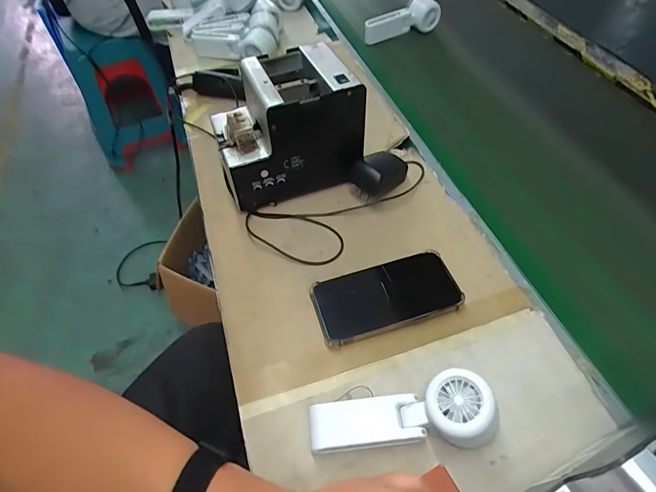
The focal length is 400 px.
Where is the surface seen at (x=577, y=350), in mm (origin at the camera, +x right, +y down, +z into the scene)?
(264, 110, 428)

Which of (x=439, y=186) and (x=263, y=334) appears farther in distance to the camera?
(x=439, y=186)

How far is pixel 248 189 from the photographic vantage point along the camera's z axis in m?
0.528

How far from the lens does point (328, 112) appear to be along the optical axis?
49.6 cm

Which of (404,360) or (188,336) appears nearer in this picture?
(404,360)

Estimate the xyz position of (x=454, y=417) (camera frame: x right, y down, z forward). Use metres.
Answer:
(0.105, 0.143, 0.338)

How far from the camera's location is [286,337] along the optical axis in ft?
1.459

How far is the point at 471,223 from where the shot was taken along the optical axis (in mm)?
533

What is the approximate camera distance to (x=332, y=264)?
508 mm

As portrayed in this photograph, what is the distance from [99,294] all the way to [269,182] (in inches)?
53.23

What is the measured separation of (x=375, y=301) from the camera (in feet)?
1.512

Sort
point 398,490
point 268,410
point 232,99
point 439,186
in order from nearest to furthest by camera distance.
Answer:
point 398,490 → point 268,410 → point 439,186 → point 232,99

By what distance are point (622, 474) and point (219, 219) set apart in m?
0.475

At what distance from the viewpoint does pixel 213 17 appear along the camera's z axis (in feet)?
2.845

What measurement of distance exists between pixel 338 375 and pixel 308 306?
0.090 meters

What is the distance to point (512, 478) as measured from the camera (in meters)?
0.355

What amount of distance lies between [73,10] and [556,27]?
196.6 cm

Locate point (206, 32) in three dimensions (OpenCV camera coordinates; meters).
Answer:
(-0.262, -0.460, 0.871)

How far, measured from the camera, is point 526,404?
0.390m

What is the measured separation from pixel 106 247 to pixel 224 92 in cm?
121.4

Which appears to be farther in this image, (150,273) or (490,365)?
(150,273)

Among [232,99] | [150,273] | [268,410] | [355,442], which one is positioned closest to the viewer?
[355,442]

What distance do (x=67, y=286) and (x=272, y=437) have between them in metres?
1.644
